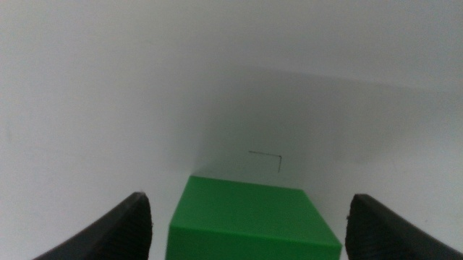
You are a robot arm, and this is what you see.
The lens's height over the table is 5.5 inches.
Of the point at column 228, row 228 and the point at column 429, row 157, the point at column 429, row 157 is lower.
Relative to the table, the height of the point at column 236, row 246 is 1.8 inches.
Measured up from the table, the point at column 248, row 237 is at 1.8 inches.
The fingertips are 0.9 inches off the table.
